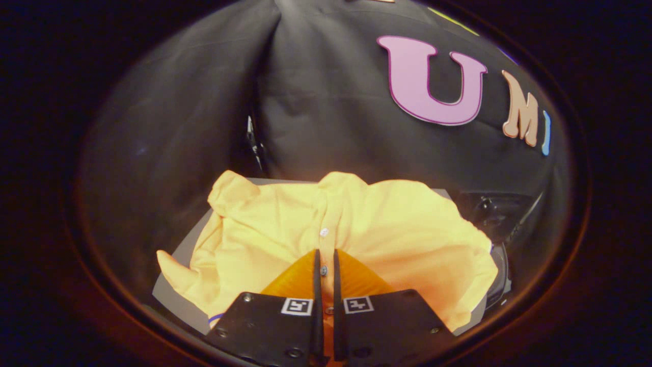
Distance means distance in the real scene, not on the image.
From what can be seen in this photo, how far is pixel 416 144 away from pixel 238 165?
19.36 inches

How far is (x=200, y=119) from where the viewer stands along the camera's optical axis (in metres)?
0.236

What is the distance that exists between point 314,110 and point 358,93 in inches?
5.07

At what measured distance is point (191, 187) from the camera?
0.858 feet

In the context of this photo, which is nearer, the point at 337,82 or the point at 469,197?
the point at 337,82

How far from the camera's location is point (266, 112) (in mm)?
418

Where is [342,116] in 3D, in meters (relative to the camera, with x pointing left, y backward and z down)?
(-0.032, -0.395, -0.220)

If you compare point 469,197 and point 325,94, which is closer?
point 325,94

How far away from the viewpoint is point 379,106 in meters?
0.352

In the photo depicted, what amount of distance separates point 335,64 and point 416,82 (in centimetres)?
20.3

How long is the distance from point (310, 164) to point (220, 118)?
0.313 metres

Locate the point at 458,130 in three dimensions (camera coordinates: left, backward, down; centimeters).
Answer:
(-34.5, -32.1, -18.5)

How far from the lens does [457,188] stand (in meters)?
0.450

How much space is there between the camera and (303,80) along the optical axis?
338mm

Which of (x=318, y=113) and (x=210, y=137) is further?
(x=318, y=113)

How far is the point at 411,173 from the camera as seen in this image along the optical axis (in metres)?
0.461

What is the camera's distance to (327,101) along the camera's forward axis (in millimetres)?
372
